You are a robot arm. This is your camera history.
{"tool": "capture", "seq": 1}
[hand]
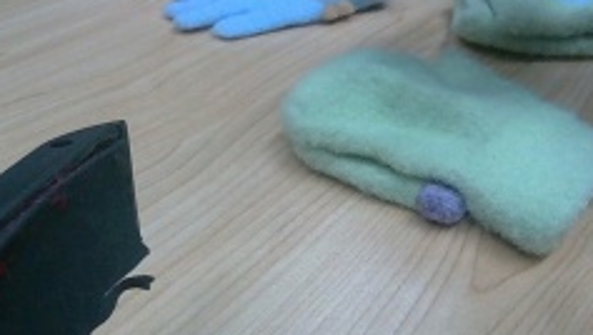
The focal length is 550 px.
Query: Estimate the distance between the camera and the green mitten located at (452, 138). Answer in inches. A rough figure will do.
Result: 7 inches
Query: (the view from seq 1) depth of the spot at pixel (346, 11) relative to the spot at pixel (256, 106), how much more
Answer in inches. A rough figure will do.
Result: 2 inches
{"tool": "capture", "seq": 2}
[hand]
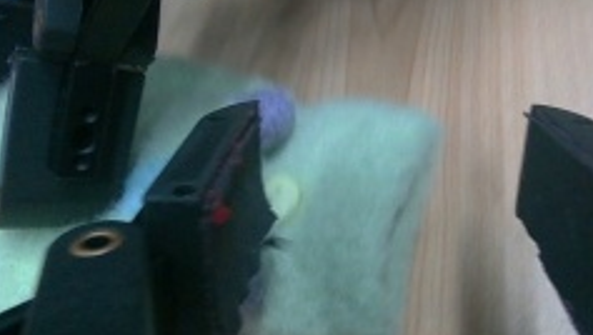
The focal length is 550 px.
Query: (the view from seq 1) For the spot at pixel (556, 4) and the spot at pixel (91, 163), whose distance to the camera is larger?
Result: The spot at pixel (556, 4)
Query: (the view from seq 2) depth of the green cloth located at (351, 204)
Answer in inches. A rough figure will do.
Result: 5 inches
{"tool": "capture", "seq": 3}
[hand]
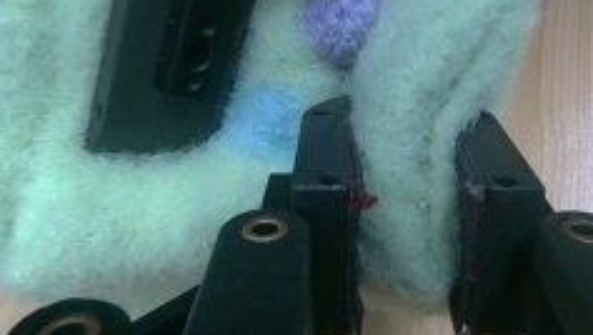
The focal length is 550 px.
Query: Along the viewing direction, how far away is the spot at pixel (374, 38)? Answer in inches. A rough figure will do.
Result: 4 inches
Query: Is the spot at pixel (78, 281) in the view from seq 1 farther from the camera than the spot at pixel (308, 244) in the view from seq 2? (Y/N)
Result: N
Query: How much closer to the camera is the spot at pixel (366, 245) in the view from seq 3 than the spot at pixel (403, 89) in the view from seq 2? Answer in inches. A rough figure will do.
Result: 3 inches
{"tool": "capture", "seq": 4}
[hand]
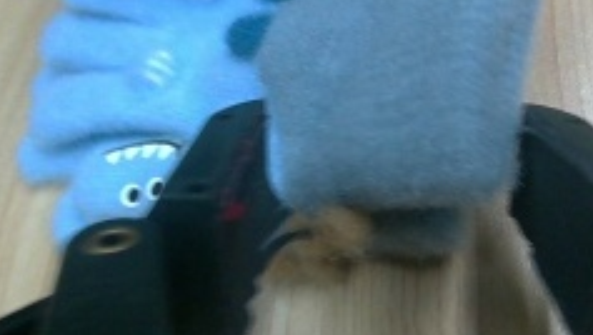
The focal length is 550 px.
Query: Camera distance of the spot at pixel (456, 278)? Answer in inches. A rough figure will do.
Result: 5 inches
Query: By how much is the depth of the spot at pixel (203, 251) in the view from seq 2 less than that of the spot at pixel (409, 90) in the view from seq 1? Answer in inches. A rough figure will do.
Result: 5 inches
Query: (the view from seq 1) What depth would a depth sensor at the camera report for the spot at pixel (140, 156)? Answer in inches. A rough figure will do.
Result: 9 inches
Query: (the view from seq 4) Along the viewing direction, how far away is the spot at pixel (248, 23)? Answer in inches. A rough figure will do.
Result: 5 inches
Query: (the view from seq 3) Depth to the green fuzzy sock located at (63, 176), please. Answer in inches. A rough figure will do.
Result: 3 inches
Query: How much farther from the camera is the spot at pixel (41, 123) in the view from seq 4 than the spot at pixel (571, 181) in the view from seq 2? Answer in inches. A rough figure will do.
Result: 3 inches
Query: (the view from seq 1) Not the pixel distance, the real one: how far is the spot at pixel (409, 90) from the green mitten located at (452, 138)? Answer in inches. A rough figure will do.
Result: 1 inch
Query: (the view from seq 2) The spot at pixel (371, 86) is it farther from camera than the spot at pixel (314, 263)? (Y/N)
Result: Y
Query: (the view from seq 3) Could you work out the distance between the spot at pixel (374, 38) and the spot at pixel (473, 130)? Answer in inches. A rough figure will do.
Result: 1 inch
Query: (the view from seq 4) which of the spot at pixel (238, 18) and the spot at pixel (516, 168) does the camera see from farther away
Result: The spot at pixel (238, 18)
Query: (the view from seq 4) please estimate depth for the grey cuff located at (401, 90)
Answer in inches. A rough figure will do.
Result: 4 inches
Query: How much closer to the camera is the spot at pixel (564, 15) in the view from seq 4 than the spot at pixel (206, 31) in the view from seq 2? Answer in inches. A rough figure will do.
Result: 3 inches
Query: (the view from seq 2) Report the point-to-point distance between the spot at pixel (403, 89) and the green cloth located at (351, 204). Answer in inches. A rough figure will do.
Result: 2 inches
